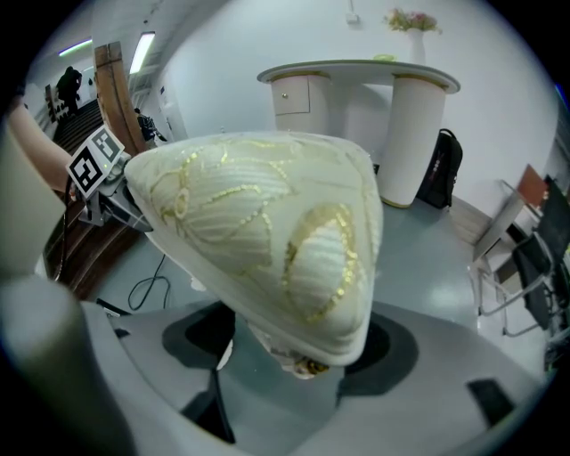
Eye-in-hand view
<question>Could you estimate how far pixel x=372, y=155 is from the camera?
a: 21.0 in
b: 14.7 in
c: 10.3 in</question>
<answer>a</answer>
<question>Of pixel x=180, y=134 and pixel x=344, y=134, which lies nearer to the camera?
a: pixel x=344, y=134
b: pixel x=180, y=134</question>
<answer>b</answer>
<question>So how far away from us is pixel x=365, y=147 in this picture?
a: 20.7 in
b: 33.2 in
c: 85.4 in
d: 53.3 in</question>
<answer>a</answer>
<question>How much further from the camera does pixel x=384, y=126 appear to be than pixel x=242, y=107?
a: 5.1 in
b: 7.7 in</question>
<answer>a</answer>
